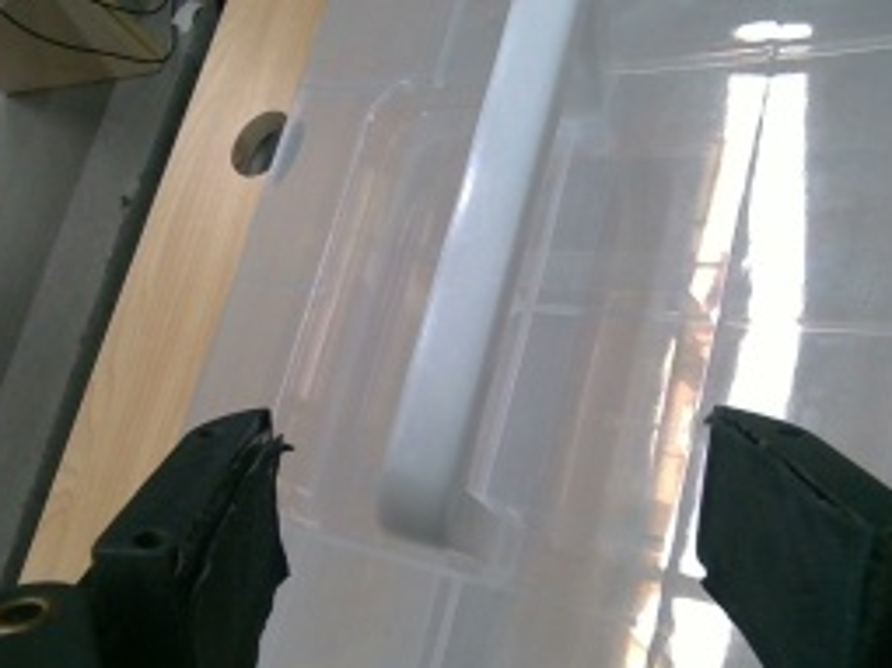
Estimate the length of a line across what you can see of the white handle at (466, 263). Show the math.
Actual size ≈ 1.2 cm
Edges: (442, 258), (510, 274)
Size in pixels = √((510 - 442)² + (274 - 258)²) = 70 px
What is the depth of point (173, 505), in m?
0.078
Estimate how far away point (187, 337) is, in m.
0.481
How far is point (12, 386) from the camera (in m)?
1.523
